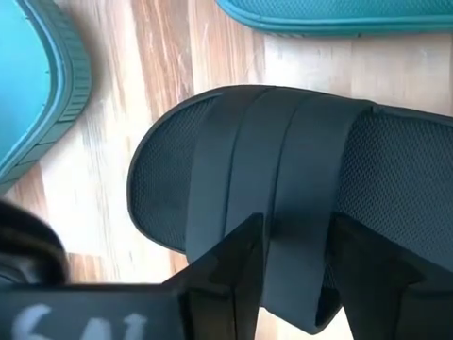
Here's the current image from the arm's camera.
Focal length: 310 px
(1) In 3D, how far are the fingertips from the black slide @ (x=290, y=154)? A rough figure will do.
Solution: approx 1 inch
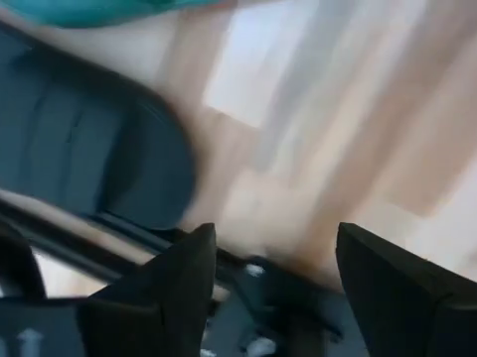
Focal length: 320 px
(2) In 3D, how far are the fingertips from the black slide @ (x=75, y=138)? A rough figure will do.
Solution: approx 6 inches
